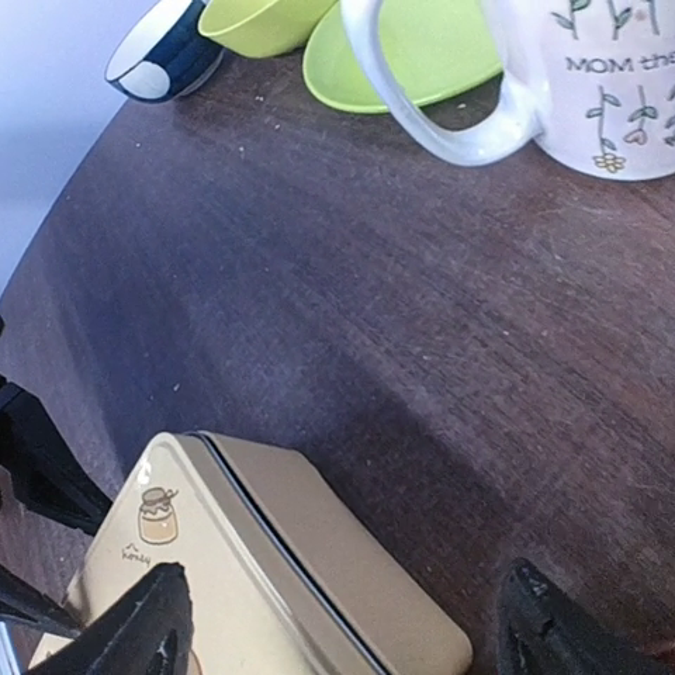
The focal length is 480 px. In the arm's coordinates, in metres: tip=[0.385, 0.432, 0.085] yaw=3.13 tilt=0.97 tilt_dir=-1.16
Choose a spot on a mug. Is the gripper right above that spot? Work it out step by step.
Mug: at (622, 71)
Where the gripper would land: (442, 569)
Gap right in the picture ≈ 0.091 m
Gap up in the picture ≈ 0.116 m
Picture right, in the arm's axes = (cos(yaw), sin(yaw)) = (cos(3.13), sin(3.13)) = (-1.000, 0.012)
Picture up, in the arm's axes = (-sin(yaw), cos(yaw)) = (-0.012, -1.000)
Move = gap right × picture right + gap up × picture up = 0.091 × (-1.000, 0.012) + 0.116 × (-0.012, -1.000) = (-0.092, -0.115) m
Target = tip + move = (0.385, 0.432) + (-0.092, -0.115) = (0.293, 0.317) m
Distance to move = √((-0.092)² + (-0.115)²) = 0.147 m
Lined up (within 0.02 m)? 0.147 ≥ 0.02, so no
